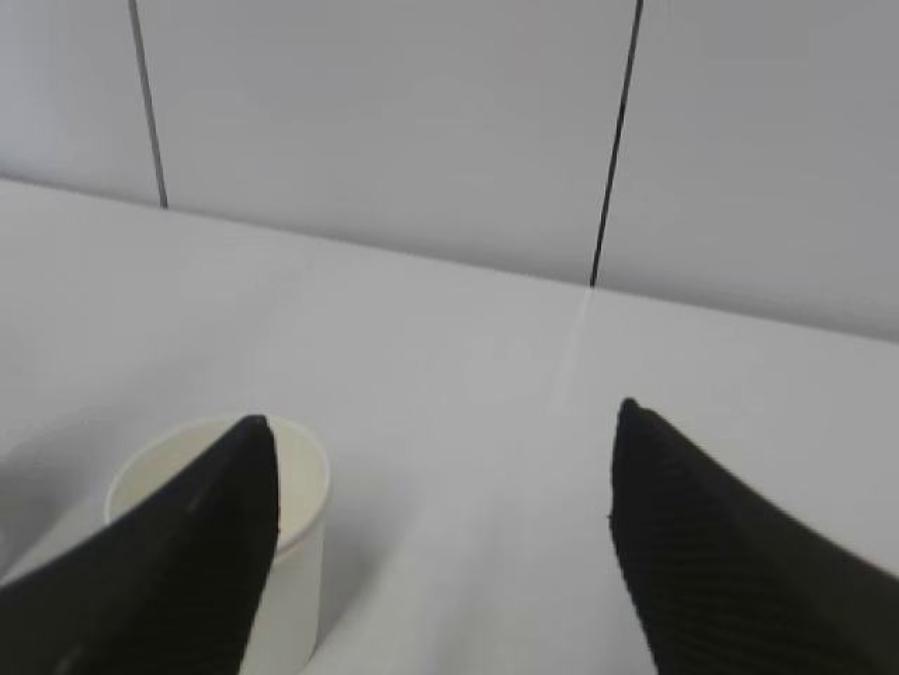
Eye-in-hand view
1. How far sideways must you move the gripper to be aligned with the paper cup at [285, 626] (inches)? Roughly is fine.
left: 2 inches
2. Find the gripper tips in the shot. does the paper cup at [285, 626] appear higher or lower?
lower
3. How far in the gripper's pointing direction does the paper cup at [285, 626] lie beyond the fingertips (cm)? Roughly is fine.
8 centimetres
